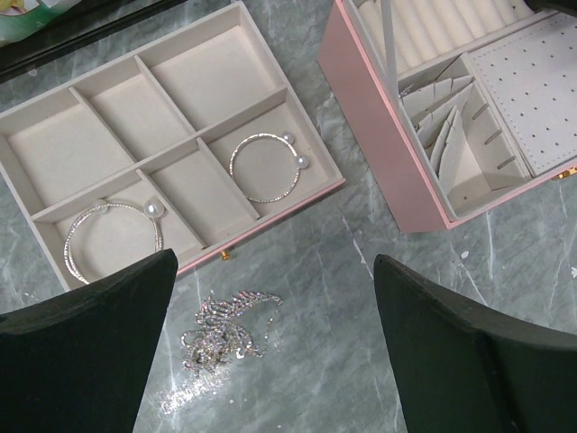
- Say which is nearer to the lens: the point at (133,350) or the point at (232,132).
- The point at (133,350).
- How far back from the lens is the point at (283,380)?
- Roughly 28.8 cm.
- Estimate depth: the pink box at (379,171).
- Roughly 29.0 cm.
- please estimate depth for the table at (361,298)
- Roughly 29.9 cm.
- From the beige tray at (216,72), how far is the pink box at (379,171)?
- Roughly 15.9 cm.
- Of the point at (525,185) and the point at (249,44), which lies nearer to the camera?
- The point at (525,185).
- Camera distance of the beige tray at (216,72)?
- Roughly 29.6 cm.
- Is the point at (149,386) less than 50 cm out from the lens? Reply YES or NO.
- YES.
